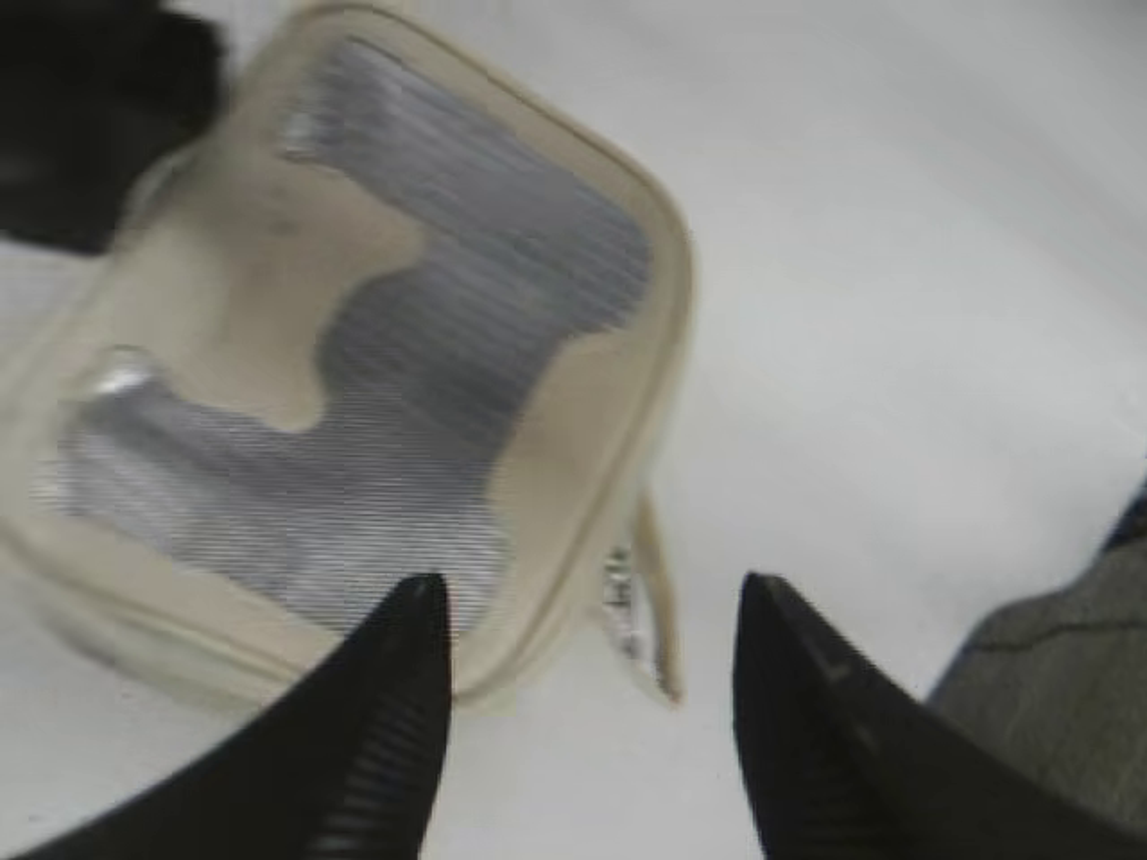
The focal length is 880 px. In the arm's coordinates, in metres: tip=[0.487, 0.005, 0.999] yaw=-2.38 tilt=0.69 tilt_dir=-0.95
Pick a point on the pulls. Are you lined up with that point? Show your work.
Pulls: pixel (620, 592)
Going straight down, the gripper lands at: (540, 672)
Gap right in the picture ≈ 0.043 m
Gap up in the picture ≈ 0.034 m
Picture right, in the arm's axes = (cos(yaw), sin(yaw)) = (cos(-2.38), sin(-2.38)) = (-0.724, -0.690)
Picture up, in the arm's axes = (-sin(yaw), cos(yaw)) = (0.690, -0.724)
Move = gap right * picture right + gap up * picture up = 0.043 * (-0.724, -0.690) + 0.034 * (0.690, -0.724) = (-0.008, -0.054) m
New position = tip + move = (0.487, 0.005) + (-0.008, -0.054) = (0.479, -0.049) m
Distance to move = sqrt((-0.008)^2 + (-0.054)^2) = 0.055 m
Lined up (within 0.02 m)? 0.055 >= 0.02, so no
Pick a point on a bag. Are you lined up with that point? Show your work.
Bag: pixel (359, 396)
Going straight down, the gripper lands at: (540, 672)
Gap right in the picture ≈ -0.048 m
Gap up in the picture ≈ 0.067 m
Picture right, in the arm's axes = (cos(yaw), sin(yaw)) = (cos(-2.38), sin(-2.38)) = (-0.724, -0.690)
Picture up, in the arm's axes = (-sin(yaw), cos(yaw)) = (0.690, -0.724)
Move = gap right * picture right + gap up * picture up = -0.048 * (-0.724, -0.690) + 0.067 * (0.690, -0.724) = (0.081, -0.015) m
New position = tip + move = (0.487, 0.005) + (0.081, -0.015) = (0.568, -0.010) m
Distance to move = sqrt(0.081^2 + (-0.015)^2) = 0.082 m
Lined up (within 0.02 m)? 0.082 >= 0.02, so no
